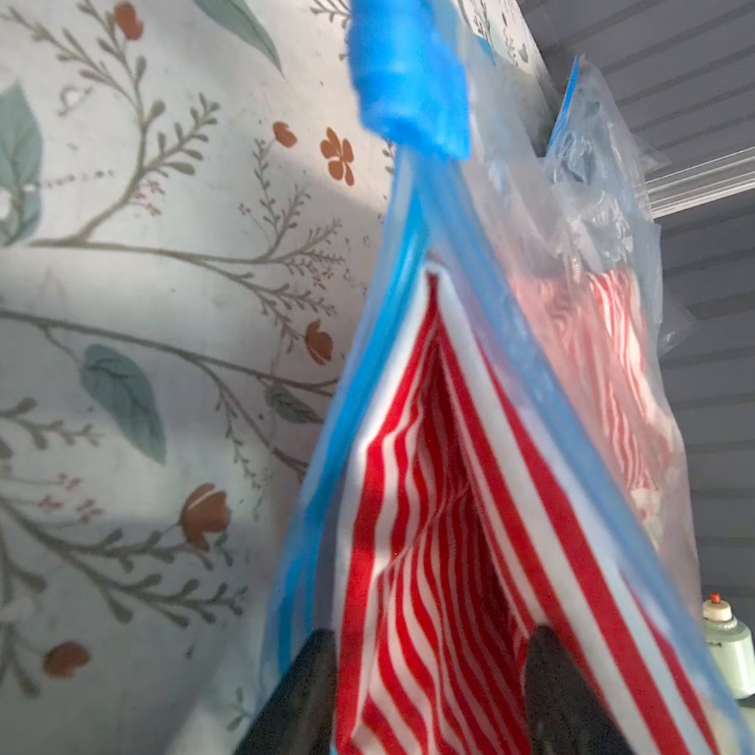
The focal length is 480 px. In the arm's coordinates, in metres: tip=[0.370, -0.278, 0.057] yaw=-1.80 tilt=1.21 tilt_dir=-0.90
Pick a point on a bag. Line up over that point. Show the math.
Bag: pixel (494, 489)
Spot straight below the gripper: (429, 652)
Error right in the image ~ -0.009 m (measured in the arm's xy plane; from this camera angle, the point appears right of the landing spot)
Error up in the image ~ 0.028 m
Image right, in the arm's axes = (cos(yaw), sin(yaw)) = (cos(-1.80), sin(-1.80)) = (-0.227, -0.974)
Image up, in the arm's axes = (-sin(yaw), cos(yaw)) = (0.974, -0.227)
Move = error right * image right + error up * image up = -0.009 * (-0.227, -0.974) + 0.028 * (0.974, -0.227) = (0.029, 0.002) m
Target = tip + move = (0.370, -0.278) + (0.029, 0.002) = (0.399, -0.276) m
Length of the move = sqrt(0.029**2 + 0.002**2) = 0.029 m
Lined up before the move (within 0.02 m)? 0.029 >= 0.02, so no
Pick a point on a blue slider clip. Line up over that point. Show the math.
Blue slider clip: pixel (403, 62)
Spot straight below the gripper: (429, 652)
Error right in the image ~ -0.049 m
Error up in the image ~ 0.082 m
Image right, in the arm's axes = (cos(yaw), sin(yaw)) = (cos(-1.80), sin(-1.80)) = (-0.227, -0.974)
Image up, in the arm's axes = (-sin(yaw), cos(yaw)) = (0.974, -0.227)
Move = error right * image right + error up * image up = -0.049 * (-0.227, -0.974) + 0.082 * (0.974, -0.227) = (0.091, 0.029) m
Target = tip + move = (0.370, -0.278) + (0.091, 0.029) = (0.461, -0.249) m
Length of the move = sqrt(0.091**2 + 0.029**2) = 0.096 m
Lined up before the move (within 0.02 m)? 0.096 >= 0.02, so no
